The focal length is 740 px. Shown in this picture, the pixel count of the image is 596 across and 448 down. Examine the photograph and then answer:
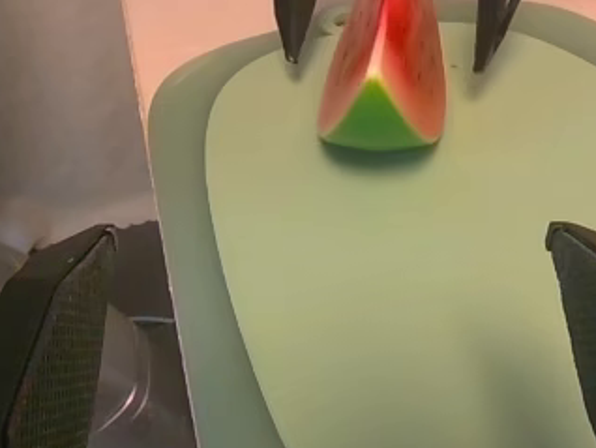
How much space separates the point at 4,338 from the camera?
0.094 metres

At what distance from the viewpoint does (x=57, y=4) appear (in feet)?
3.405

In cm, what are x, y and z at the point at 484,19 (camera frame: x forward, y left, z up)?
(28.6, -7.2, 7.9)

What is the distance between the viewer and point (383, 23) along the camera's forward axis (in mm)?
259

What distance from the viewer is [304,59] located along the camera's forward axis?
34.4cm

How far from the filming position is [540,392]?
196mm

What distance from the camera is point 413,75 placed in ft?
0.869

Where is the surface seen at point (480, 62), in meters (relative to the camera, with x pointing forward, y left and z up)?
(0.295, -0.073, 0.064)

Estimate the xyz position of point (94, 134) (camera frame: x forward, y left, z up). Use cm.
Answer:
(118.0, 32.8, 14.6)

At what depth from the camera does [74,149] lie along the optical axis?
1197mm

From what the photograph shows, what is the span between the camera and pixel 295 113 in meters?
0.305

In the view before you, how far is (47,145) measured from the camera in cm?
119.0
